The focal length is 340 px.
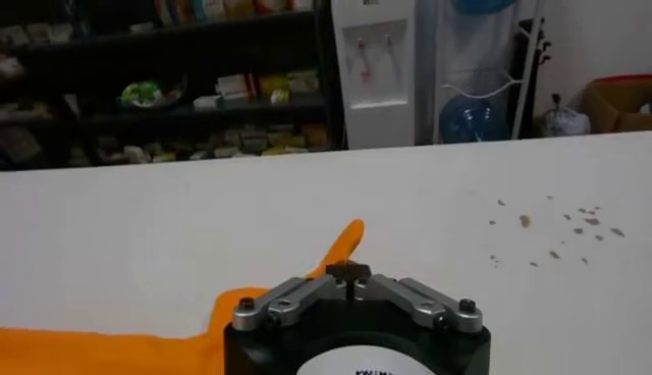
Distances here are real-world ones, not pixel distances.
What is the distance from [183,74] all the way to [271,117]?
1.687ft

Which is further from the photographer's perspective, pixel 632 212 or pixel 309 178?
pixel 309 178

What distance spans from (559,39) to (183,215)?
5.692 ft

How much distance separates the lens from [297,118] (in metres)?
1.818

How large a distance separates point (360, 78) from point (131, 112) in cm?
120.3

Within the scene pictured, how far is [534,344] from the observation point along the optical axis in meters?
0.224

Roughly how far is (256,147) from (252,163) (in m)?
1.409

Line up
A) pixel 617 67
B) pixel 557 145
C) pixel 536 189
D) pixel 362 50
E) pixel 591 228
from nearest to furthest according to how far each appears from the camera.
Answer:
pixel 591 228 < pixel 536 189 < pixel 557 145 < pixel 362 50 < pixel 617 67

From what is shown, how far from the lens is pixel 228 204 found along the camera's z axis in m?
0.407

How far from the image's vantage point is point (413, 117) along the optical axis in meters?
1.409

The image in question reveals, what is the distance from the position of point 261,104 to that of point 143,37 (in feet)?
1.921

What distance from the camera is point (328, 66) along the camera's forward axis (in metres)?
1.572

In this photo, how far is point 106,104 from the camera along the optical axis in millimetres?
1834

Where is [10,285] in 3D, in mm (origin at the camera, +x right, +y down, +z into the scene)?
(-331, 98, 348)

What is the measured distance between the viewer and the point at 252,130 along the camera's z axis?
184.7 cm

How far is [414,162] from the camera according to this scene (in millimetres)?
421

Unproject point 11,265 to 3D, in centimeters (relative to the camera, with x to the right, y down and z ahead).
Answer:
(-35.5, 8.3, 37.4)

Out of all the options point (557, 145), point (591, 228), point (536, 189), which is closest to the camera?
point (591, 228)

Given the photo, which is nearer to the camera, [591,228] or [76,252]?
[591,228]

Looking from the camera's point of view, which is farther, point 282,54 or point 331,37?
point 282,54

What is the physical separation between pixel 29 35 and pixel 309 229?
7.344ft

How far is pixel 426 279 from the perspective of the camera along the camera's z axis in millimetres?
280

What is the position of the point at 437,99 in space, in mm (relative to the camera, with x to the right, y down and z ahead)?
(470, -400, 1467)
